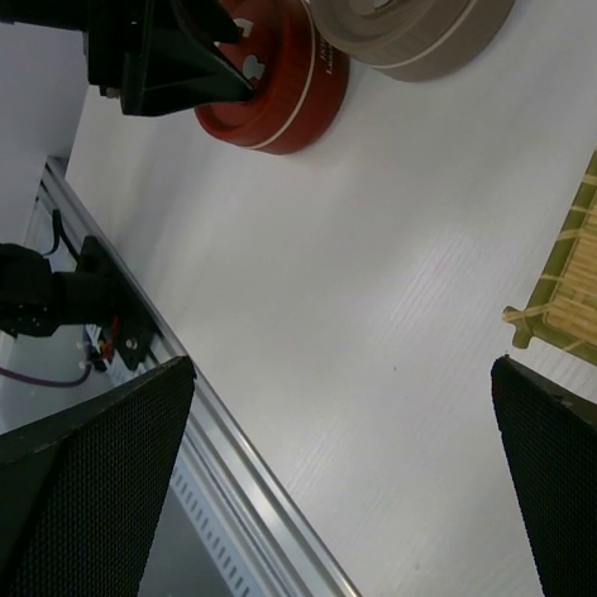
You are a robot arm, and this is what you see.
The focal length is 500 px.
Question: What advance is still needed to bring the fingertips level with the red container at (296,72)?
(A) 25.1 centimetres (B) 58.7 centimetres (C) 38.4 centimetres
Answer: A

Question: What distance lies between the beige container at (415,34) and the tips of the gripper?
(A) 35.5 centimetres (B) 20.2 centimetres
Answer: B

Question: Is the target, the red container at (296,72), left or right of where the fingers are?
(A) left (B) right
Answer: A

